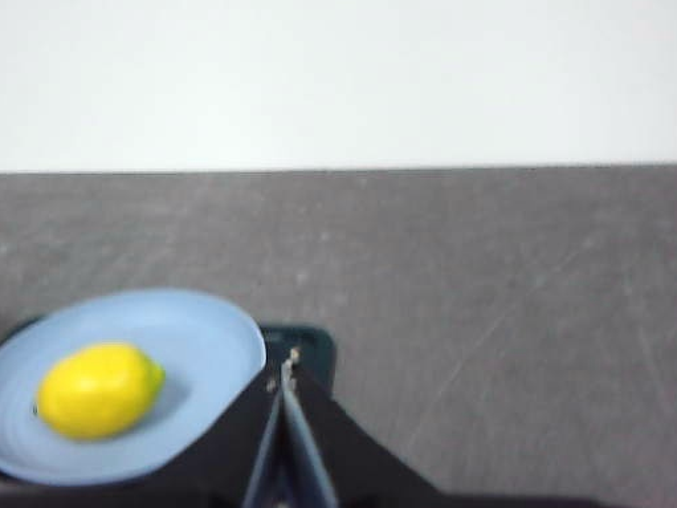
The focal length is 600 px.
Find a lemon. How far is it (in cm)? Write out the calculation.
Position in the image: (102, 389)
Endpoints: (79, 350), (120, 431)
Size in the image = √((120 - 79)² + (431 - 350)²) = 91 px
Real size ≈ 5.6 cm
Depth = focal length · real size / size in the image = 600 · 5.6 / 91 = 36.9 cm
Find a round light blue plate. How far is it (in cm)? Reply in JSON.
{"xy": [206, 340], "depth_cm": 45.8}
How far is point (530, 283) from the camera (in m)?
0.53
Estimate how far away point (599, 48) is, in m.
0.68
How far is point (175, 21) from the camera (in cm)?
71.9
